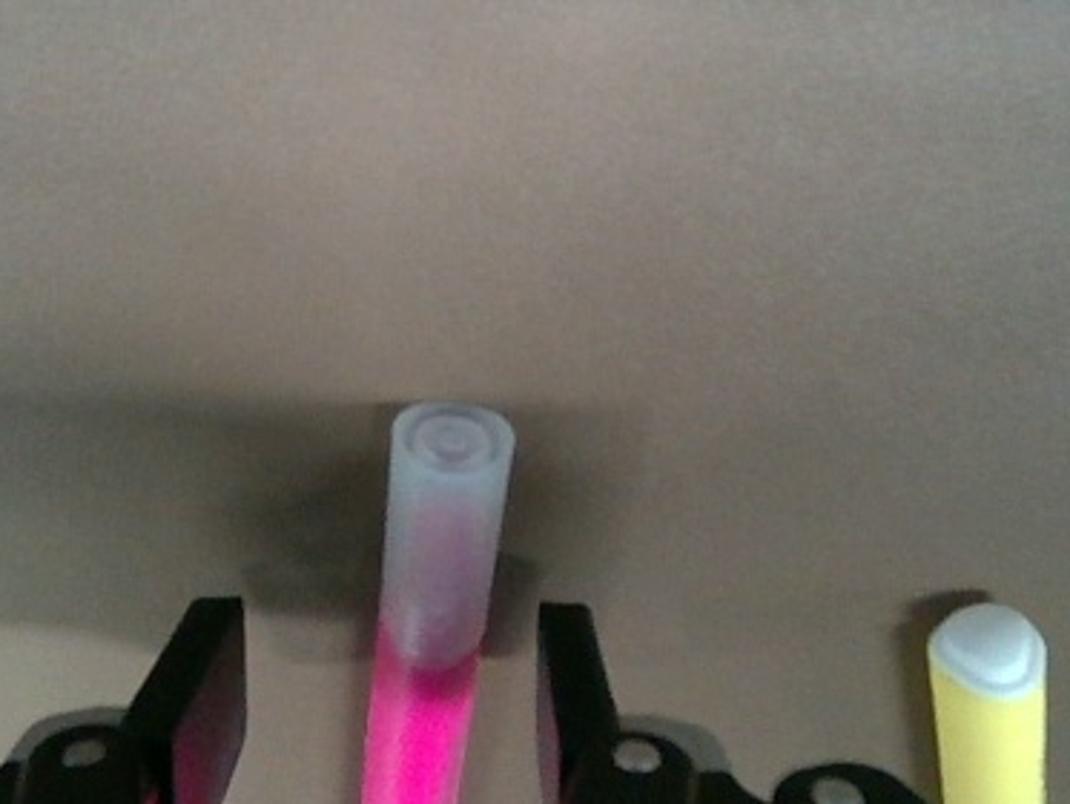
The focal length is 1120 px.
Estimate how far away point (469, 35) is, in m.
0.12
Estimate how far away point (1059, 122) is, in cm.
12.4
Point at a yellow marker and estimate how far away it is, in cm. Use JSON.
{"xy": [985, 650], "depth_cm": 16.1}
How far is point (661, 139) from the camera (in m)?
0.13
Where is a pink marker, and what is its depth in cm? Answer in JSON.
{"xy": [451, 449], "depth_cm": 14.0}
